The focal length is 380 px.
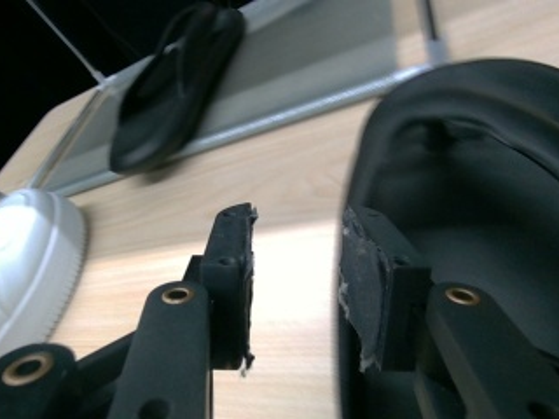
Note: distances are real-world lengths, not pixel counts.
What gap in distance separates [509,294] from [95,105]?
1.890 feet

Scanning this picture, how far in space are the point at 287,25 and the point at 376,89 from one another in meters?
0.182

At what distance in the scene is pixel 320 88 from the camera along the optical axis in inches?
11.38

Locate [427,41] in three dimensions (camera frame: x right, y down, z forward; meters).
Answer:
(0.103, -0.118, 0.270)

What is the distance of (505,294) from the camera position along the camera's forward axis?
0.137 metres

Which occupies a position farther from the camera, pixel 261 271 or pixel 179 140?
pixel 179 140

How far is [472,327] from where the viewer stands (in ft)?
0.202

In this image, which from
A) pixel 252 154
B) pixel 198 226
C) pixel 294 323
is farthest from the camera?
pixel 252 154

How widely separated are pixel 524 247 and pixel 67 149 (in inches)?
20.48

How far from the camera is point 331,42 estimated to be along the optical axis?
1.077ft

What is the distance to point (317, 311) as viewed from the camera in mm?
186

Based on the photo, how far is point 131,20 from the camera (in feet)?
5.302

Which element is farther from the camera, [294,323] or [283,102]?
[283,102]

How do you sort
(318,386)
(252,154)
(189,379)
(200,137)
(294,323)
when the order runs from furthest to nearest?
(200,137), (252,154), (294,323), (318,386), (189,379)

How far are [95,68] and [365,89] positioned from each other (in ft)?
1.644

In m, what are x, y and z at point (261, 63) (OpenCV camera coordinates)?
(-0.018, -0.141, 0.365)

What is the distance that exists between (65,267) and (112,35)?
1.637 metres

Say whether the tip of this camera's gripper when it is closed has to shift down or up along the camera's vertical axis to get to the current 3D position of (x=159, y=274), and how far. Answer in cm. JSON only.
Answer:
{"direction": "down", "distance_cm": 3.6}

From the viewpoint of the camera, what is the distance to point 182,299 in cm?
6.8

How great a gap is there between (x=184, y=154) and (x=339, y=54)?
0.154 metres

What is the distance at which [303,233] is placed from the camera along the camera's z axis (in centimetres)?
22.1

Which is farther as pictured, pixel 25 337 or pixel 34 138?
pixel 34 138

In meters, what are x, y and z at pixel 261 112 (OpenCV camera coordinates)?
(-0.015, -0.078, 0.306)

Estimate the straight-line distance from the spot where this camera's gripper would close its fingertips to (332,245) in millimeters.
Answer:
97

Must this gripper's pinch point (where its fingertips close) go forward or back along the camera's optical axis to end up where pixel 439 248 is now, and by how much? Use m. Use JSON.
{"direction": "forward", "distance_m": 0.057}

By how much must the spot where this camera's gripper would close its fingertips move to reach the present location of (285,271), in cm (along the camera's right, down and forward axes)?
(-0.1, 2.6, 9.7)

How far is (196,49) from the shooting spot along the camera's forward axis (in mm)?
356
